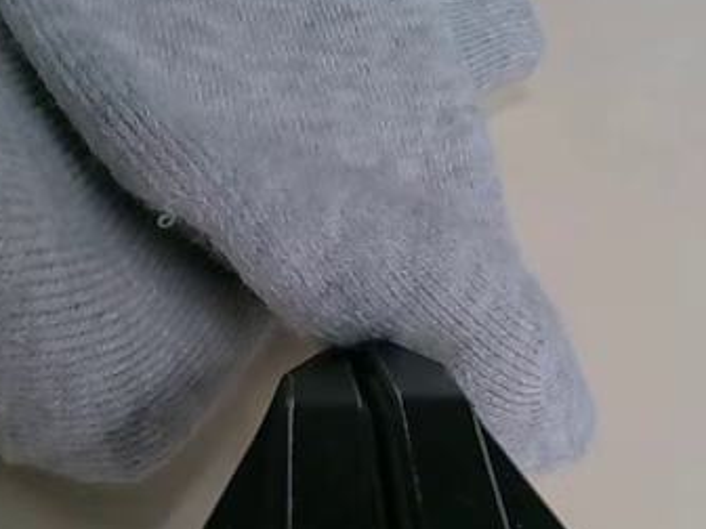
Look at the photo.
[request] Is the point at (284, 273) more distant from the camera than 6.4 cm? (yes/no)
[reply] Yes
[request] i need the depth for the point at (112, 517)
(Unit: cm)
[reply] 9 cm
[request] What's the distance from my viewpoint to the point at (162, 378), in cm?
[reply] 9 cm
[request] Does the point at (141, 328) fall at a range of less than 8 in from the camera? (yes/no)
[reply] Yes
